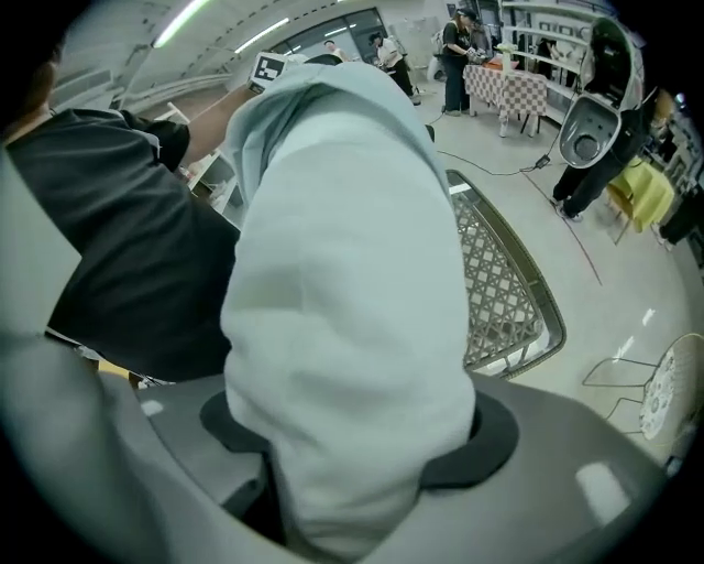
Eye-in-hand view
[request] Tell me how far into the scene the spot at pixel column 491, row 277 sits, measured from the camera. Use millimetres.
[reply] about 342 mm
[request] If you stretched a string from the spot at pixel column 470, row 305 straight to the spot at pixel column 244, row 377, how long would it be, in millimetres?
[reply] about 433 mm
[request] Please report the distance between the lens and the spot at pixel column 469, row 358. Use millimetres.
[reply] about 304 mm
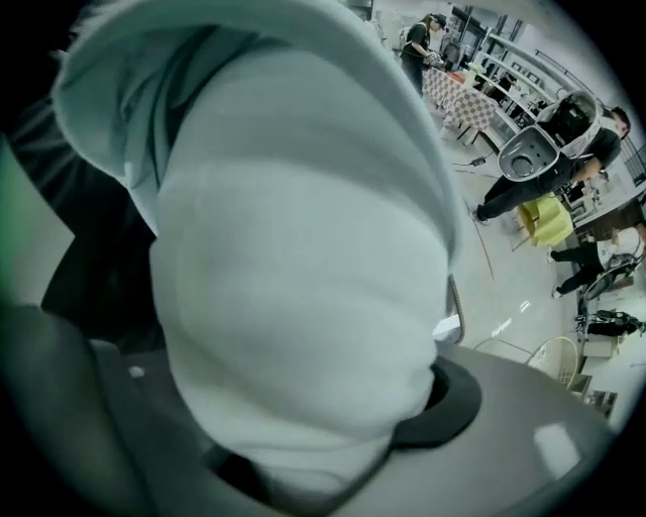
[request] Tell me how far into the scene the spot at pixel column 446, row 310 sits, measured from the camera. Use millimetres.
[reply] about 339 mm
